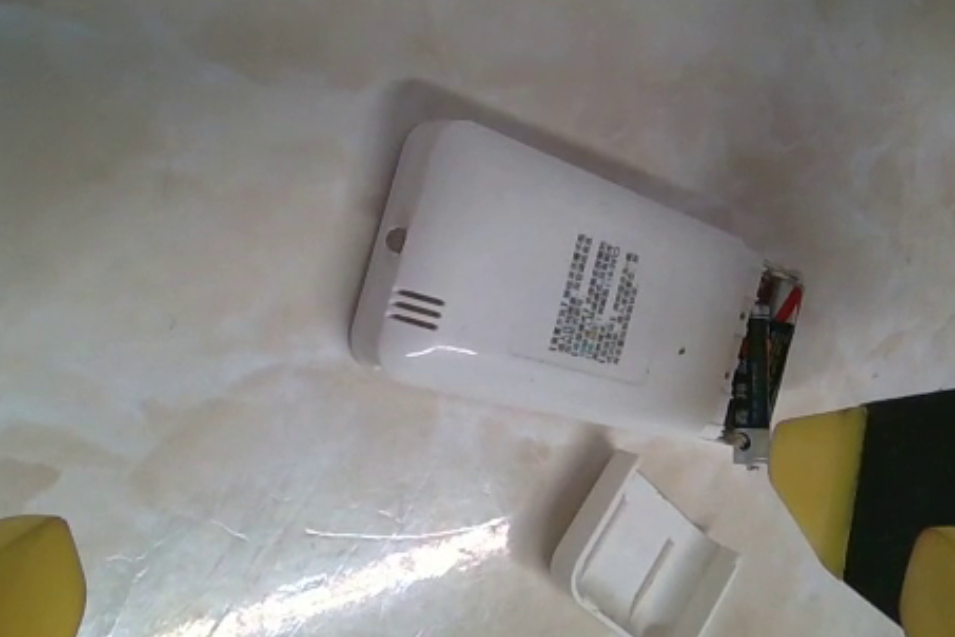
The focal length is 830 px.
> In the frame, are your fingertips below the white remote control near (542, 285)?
yes
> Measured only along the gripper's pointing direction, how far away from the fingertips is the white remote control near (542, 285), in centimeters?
8.3
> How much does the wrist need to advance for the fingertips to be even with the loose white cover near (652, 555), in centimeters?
9.6
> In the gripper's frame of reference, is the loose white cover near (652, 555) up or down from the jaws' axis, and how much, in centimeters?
down: 9.6
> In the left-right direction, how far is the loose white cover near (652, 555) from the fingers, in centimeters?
right: 4.3
